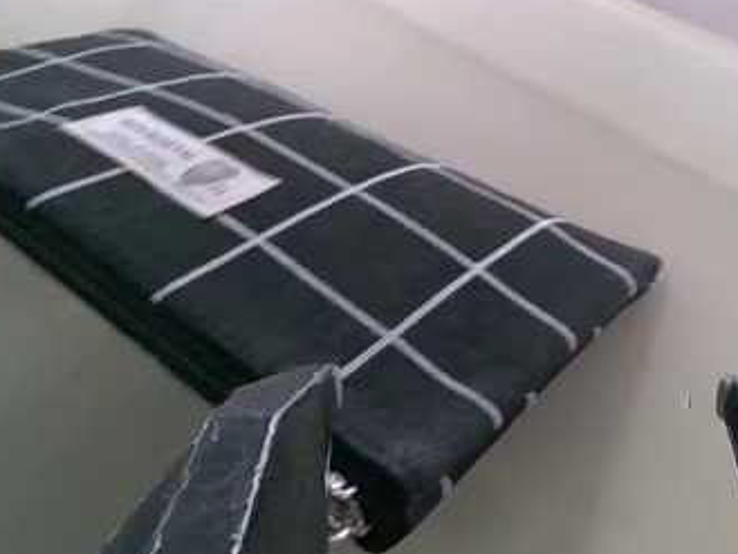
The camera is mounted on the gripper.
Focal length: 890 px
how far pixel (539,84) from pixel (582,220)
I need it in metres. Just the number.
0.058
Distance from pixel (373,283) to pixel (236,236) (metres)? Just the number.
0.031
By what amount is pixel (389,160) deeper than pixel (373,283) (metres)? Just the number.
0.047
Need depth of pixel (582,220) from the camera. I need it in metres. Just the number.
0.246
Guess how far pixel (236,236) is from the lens. I need it in metres. Just the number.
0.193
Find the depth of pixel (539,84). I need it in metres. Just the number.
0.282
Need depth of pixel (317,146) from the camera. I need it in metres. Just the number.
0.237
